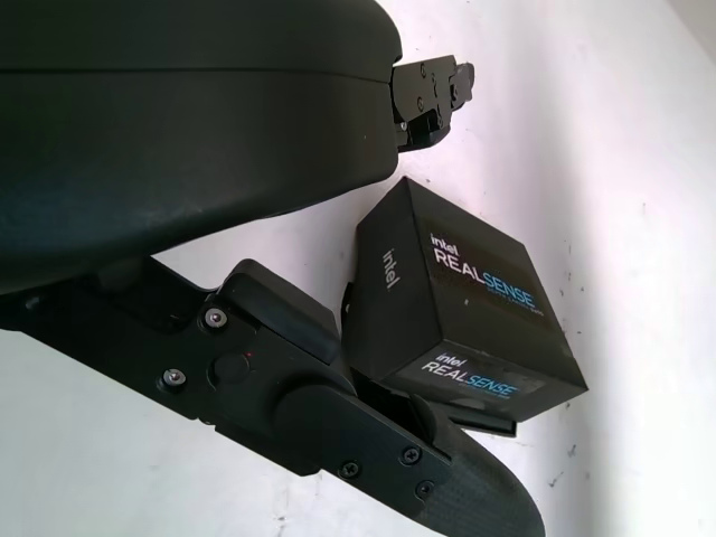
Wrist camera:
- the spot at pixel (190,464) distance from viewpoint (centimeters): 17.3
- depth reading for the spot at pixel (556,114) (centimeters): 35.4
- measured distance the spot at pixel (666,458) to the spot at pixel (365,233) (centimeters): 33.6
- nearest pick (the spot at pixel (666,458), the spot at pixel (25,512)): spot at pixel (25,512)
